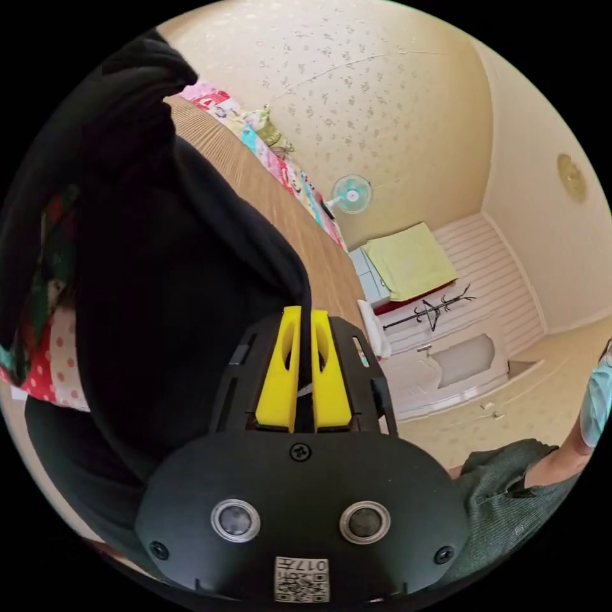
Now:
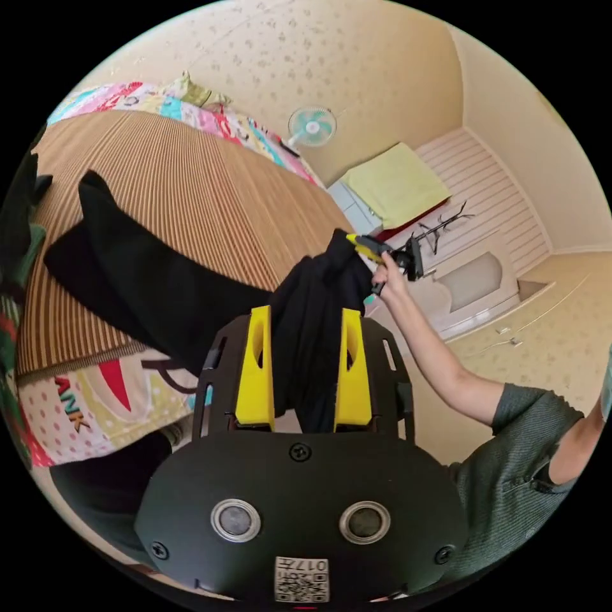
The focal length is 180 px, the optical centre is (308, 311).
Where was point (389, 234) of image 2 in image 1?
[394, 306]
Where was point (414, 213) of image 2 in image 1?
[420, 290]
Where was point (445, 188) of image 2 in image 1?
[453, 270]
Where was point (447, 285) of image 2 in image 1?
[439, 362]
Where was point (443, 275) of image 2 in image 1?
[437, 352]
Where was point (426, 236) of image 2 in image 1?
[428, 313]
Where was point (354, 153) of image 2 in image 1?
[379, 226]
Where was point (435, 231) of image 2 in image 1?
[437, 309]
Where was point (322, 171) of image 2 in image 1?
[348, 237]
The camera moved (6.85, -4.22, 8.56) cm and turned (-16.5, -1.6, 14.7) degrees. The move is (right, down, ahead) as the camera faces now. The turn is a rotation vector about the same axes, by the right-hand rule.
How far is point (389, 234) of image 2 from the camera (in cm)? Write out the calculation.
In image 1: (394, 306)
Lens distortion: too large to triangulate
Depth by eye: about 214.1 cm
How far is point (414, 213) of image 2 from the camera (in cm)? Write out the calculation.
In image 1: (420, 290)
Lens distortion: too large to triangulate
Depth by eye: about 176.5 cm
